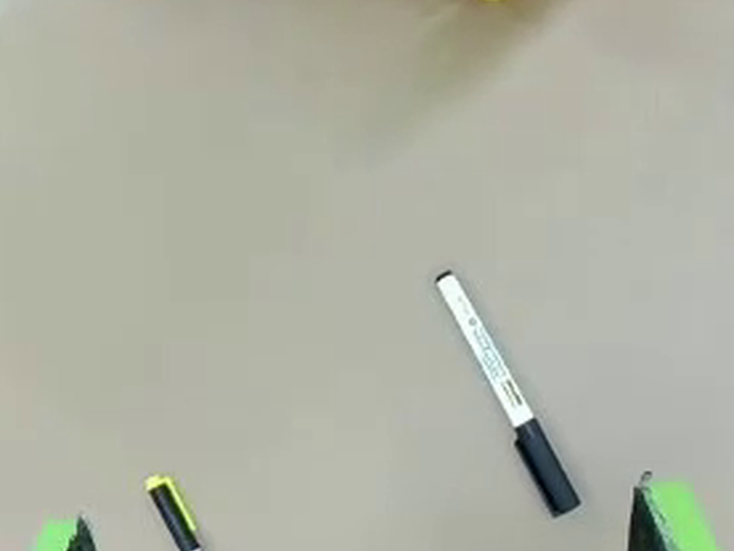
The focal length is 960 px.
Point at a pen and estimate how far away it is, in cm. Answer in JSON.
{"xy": [536, 454], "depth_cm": 46.0}
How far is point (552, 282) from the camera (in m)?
0.48
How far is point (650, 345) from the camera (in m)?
0.46
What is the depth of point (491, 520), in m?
0.47
